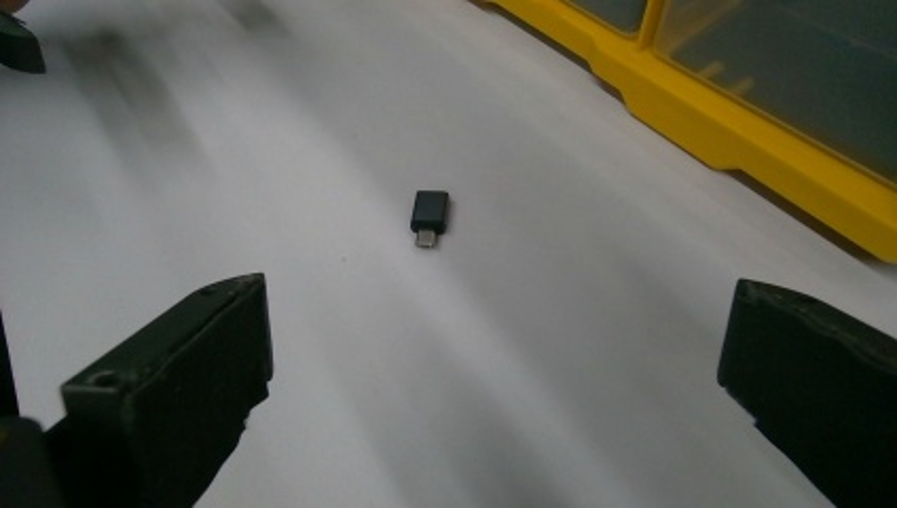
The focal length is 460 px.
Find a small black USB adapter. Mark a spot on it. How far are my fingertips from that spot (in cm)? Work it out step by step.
Where the fingertips would meet: pixel (484, 280), depth: about 11.2 cm
Small black USB adapter: pixel (430, 202), depth: about 19.9 cm
Ahead = object depth - fingertip depth = 19.9 - 11.2 = 8.7 cm
Right of the fingertips: about -1.6 cm
Down from the fingertips: about -2.9 cm
Distance = sqrt(ahead^2 + right^2 + down^2) = sqrt(8.7^2 + (-1.6)^2 + (-2.9)^2) = 9.3 cm
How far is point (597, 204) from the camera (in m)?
0.200
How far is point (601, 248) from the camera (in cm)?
18.9
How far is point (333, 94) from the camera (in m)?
0.255
